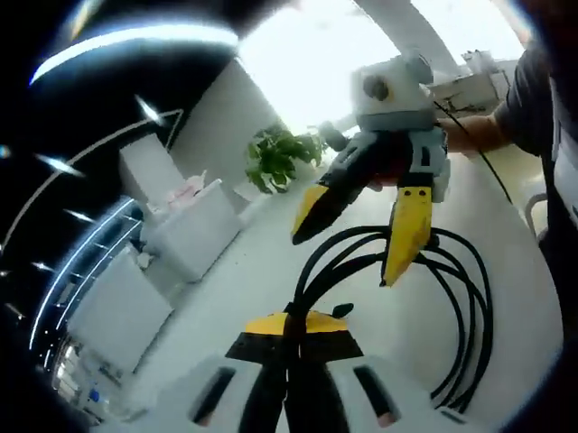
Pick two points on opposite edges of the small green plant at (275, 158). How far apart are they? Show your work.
Actual size ~ 36.1 cm
Opposite edges: (249, 179), (307, 134)
Size in the image = sqrt((307 - 249)**2 + (179 - 134)**2) = 73 px
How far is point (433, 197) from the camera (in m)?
0.10
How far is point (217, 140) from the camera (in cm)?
289.8
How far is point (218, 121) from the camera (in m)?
2.67
